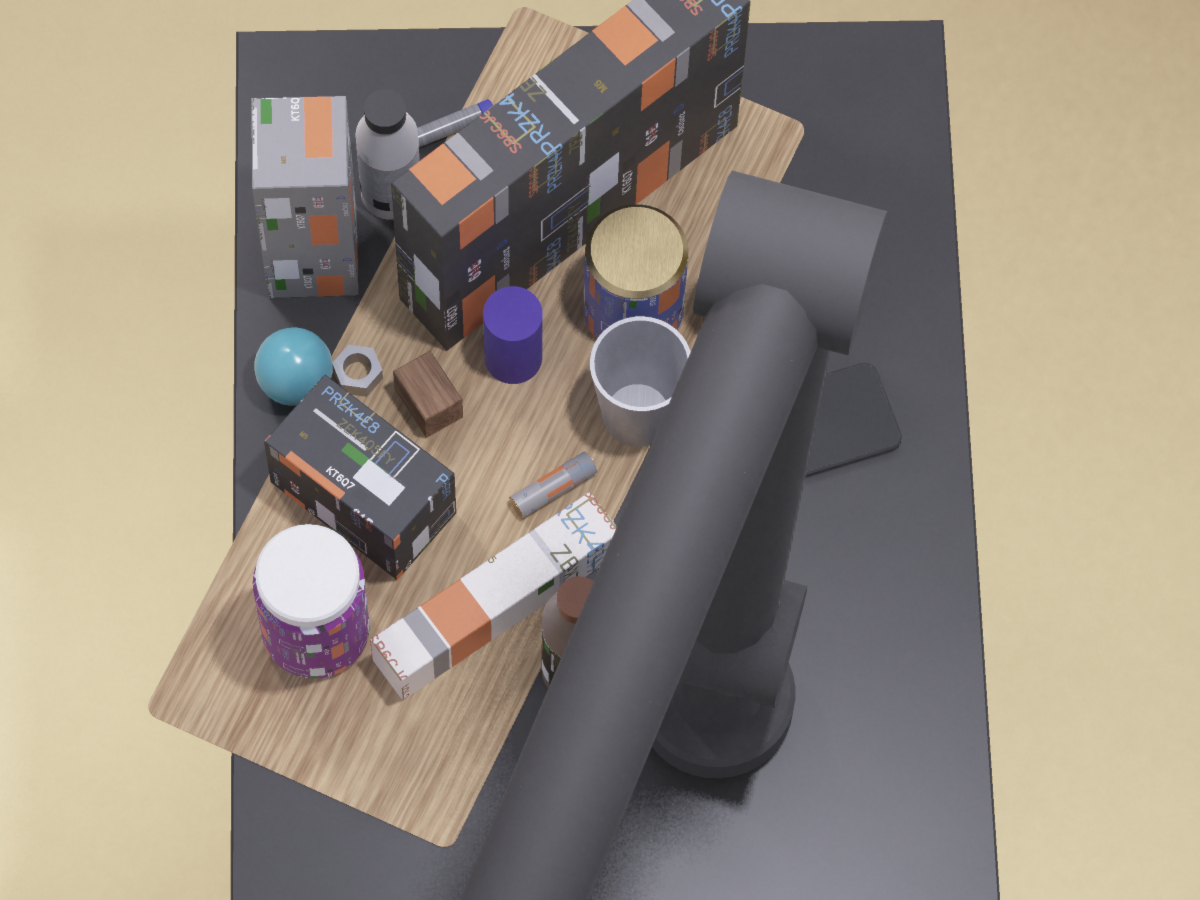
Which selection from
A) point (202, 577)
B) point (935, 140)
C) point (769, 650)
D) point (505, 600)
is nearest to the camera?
point (769, 650)

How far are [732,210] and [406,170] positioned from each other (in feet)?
2.325

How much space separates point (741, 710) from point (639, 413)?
22.7cm

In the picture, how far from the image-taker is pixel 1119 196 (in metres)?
3.922

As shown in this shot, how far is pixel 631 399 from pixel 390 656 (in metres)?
0.276

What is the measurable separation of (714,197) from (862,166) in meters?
0.115

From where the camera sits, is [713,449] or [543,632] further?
[543,632]

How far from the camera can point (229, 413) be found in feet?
12.548

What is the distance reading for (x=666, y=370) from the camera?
9.688ft

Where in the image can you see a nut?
[353,357]

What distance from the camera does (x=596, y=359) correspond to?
290.5 centimetres

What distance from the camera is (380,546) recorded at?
9.489ft

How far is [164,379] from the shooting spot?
12.586 ft

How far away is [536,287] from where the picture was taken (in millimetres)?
3020

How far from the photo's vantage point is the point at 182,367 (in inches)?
151.22

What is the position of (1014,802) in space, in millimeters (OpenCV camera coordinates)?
(376, 320, 3698)

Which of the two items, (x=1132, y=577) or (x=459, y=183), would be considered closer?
(x=459, y=183)

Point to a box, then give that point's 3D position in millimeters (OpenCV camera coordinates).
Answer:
(565,155), at (-24, -206, 2860)

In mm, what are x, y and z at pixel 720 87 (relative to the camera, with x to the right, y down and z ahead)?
(88, -265, 2978)
